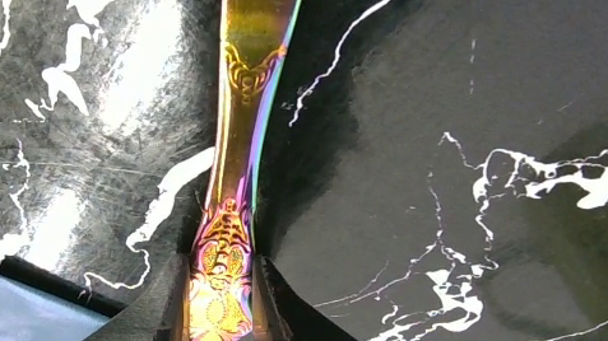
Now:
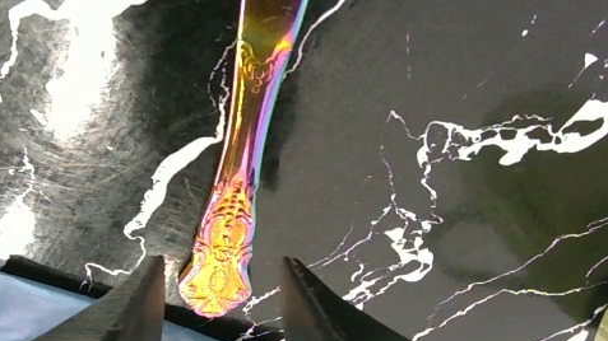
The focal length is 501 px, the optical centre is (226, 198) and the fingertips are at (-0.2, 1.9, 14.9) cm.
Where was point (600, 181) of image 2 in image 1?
out of view
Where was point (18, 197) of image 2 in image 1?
[13, 195]
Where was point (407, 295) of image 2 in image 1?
out of view
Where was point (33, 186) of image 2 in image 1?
[29, 184]
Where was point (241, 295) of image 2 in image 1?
[243, 328]
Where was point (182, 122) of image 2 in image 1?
[194, 127]
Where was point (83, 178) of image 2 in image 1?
[82, 181]
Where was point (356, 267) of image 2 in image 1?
[388, 309]
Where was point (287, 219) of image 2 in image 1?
[311, 247]
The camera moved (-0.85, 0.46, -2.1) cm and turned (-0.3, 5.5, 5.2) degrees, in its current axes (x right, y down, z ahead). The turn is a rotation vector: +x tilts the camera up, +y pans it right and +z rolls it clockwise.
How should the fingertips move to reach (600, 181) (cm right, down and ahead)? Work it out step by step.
Match in image 1: out of view, so can't triangulate
Estimated depth ≈ 16.2 cm
Right of the camera ≈ 12.3 cm
Down from the camera ≈ -0.6 cm
From the fingertips = (right, down, depth) - fingertips = (12.3, -0.6, 16.2) - (-0.2, 1.9, 14.9) = (12.5, -2.5, 1.3) cm
Is that point where the fingertips would close? no
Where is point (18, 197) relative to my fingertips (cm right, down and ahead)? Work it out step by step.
Match in image 1: (13, 195)
Lens distortion: small
Corrected for the turn = (13, 195) rotated by (0.3, -5.5, -5.2) degrees = (-46, 215)
Parallax in x = -46 - 18 = -64 px
Pixels from centre = -46 - 226 = -272 px
Depth = (focal length × move right - pixels from centre × move ahead) / parallax = (501 × (-0.85) - (-272) × (-2.1)) / (-64) = (-425.85 - 571.2) / (-64) = -997.05 / (-64) = 15.6 cm
Right of the camera = (x - centre x) × depth / focal length = (18 - 226) × 15.6 / 501 = -6.5 cm
Down from the camera = (y - centre y) × depth / focal length = (197 - 198) × 15.6 / 501 = 0.0 cm
From the fingertips = (right, down, depth) - fingertips = (-6.5, 0.0, 15.6) - (-0.2, 1.9, 14.9) = (-6.3, -1.9, 0.7) cm
Is that point where the fingertips would close? no
